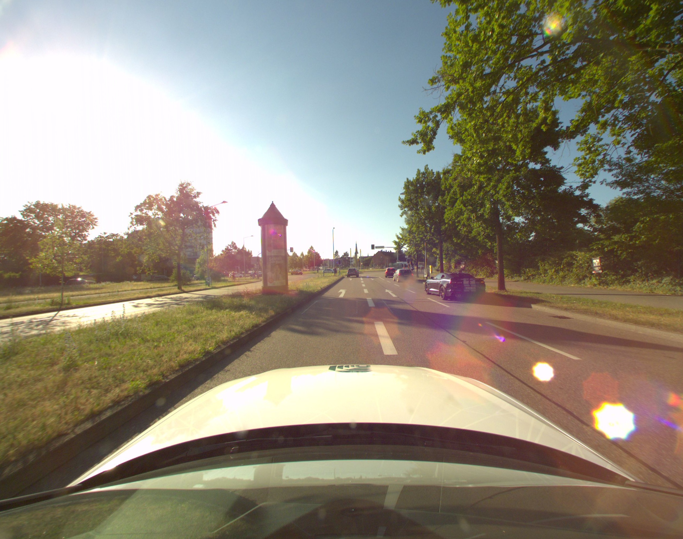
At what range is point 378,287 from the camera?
20164 mm

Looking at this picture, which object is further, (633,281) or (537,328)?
(633,281)

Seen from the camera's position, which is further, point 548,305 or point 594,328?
point 548,305

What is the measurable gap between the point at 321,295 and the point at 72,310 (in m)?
14.3

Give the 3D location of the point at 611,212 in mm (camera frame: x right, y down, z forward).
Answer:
(11612, -2397, 11183)

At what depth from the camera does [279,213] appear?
1493 centimetres

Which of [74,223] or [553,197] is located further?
[74,223]

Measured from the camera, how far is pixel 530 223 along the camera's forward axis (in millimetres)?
12878

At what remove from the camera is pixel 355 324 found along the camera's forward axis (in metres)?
7.15

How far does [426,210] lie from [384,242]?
90.5ft

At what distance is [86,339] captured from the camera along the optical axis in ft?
16.7

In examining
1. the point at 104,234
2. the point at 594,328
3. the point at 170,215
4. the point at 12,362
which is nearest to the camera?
the point at 12,362

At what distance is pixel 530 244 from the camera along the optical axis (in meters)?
21.5

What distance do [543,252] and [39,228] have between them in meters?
93.7

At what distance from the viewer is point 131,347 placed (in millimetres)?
4481

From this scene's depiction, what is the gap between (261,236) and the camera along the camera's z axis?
47.9 ft

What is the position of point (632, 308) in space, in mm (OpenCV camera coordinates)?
(9088, 1276, 8119)

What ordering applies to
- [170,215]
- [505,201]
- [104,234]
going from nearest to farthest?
[505,201] < [170,215] < [104,234]

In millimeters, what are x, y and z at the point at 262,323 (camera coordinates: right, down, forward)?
(-2238, 1460, 6815)

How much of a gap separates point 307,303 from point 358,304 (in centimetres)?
235

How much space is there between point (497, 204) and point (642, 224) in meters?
7.06

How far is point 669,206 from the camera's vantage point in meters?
11.4

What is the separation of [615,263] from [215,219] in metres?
31.6
